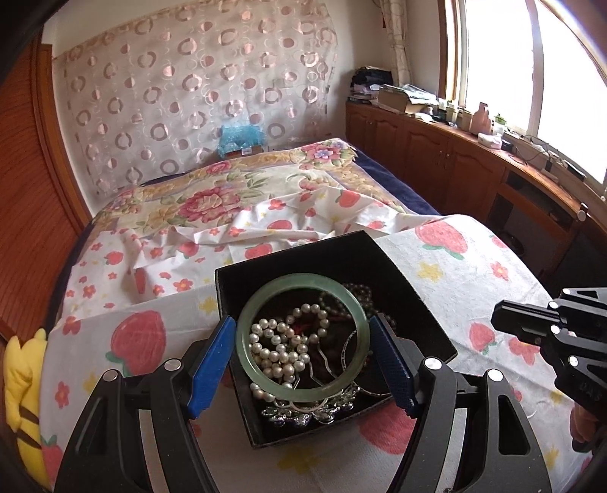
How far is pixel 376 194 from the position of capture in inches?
34.84

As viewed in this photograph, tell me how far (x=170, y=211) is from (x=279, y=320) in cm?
92.5

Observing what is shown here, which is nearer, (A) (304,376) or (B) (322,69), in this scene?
(A) (304,376)

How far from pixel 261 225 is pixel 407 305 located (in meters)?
0.65

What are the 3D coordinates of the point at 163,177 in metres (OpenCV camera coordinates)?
(-0.798, -0.460, 1.107)

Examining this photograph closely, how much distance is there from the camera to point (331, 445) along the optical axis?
0.12 m

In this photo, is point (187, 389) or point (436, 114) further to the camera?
point (436, 114)

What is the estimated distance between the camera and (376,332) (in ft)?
0.35

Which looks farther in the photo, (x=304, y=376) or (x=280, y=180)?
(x=280, y=180)

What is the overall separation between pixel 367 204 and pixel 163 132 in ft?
5.47

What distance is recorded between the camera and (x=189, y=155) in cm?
159.9

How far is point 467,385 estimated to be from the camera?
61 millimetres

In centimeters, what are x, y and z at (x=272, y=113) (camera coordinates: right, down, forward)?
(-25.1, -118.3, 164.0)

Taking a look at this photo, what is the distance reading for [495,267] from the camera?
230 millimetres

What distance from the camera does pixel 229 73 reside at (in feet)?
4.24

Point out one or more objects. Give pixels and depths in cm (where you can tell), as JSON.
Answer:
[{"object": "black open box", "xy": [288, 258], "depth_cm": 18.0}, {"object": "pale green jade bangle", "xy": [304, 279]}, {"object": "yellow plush toy", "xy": [23, 379]}, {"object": "strawberry-print cloth", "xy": [448, 273], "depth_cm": 22.8}]

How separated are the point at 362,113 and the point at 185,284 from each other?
6.135ft

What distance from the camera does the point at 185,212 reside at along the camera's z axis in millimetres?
855
